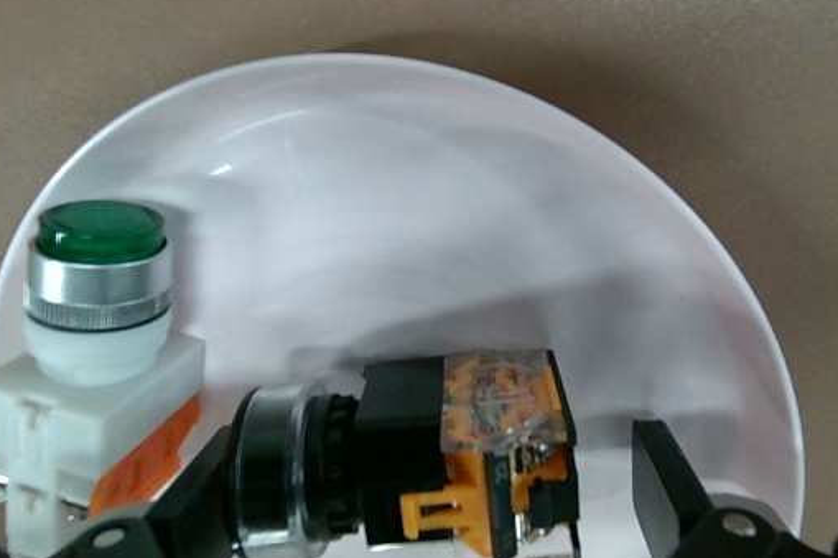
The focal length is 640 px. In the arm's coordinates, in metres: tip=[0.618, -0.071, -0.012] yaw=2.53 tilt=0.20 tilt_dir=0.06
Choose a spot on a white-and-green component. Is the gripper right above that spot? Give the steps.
White-and-green component: at (96, 348)
Where the gripper would land: (444, 433)
Error right in the image ≈ -0.066 m
Error up in the image ≈ 0.037 m
Image right, in the arm's axes = (cos(yaw), sin(yaw)) = (cos(2.53), sin(2.53)) = (-0.819, 0.574)
Image up, in the arm's axes = (-sin(yaw), cos(yaw)) = (-0.574, -0.819)
Move = error right · image right + error up · image up = -0.066 · (-0.819, 0.574) + 0.037 · (-0.574, -0.819) = (0.033, -0.068) m
New position = tip + move = (0.618, -0.071) + (0.033, -0.068) = (0.651, -0.139) m
Length of the move = √(0.033² + (-0.068)²) = 0.076 m
Lined up (within 0.02 m)? 0.076 ≥ 0.02, so no
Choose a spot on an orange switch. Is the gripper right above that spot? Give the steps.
Orange switch: at (435, 453)
Where the gripper would land: (444, 433)
Error right in the image ≈ 0.007 m
Error up in the image ≈ 0.022 m (measured parallel to the ground, though from here the point appears below the landing spot)
Image right, in the arm's axes = (cos(yaw), sin(yaw)) = (cos(2.53), sin(2.53)) = (-0.819, 0.574)
Image up, in the arm's axes = (-sin(yaw), cos(yaw)) = (-0.574, -0.819)
Move = error right · image right + error up · image up = 0.007 · (-0.819, 0.574) + 0.022 · (-0.574, -0.819) = (-0.018, -0.014) m
New position = tip + move = (0.618, -0.071) + (-0.018, -0.014) = (0.600, -0.085) m
Length of the move = √((-0.018)² + (-0.014)²) = 0.023 m
Lined up (within 0.02 m)? 0.023 ≥ 0.02, so no
